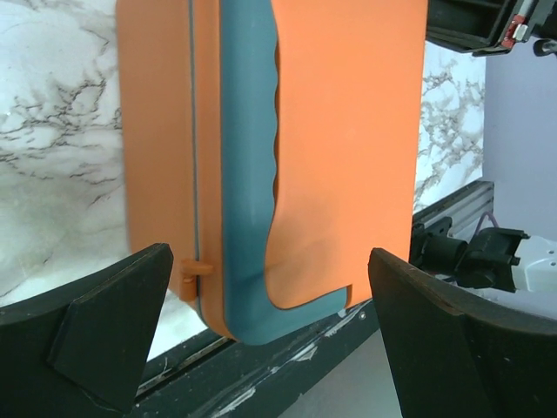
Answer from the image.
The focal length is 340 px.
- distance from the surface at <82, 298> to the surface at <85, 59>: 8.1 inches
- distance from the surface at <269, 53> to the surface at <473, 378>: 5.1 inches
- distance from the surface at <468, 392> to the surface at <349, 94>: 5.7 inches
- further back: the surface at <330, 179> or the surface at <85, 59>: The surface at <85, 59>
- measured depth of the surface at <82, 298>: 3.4 inches
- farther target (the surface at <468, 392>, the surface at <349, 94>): The surface at <349, 94>
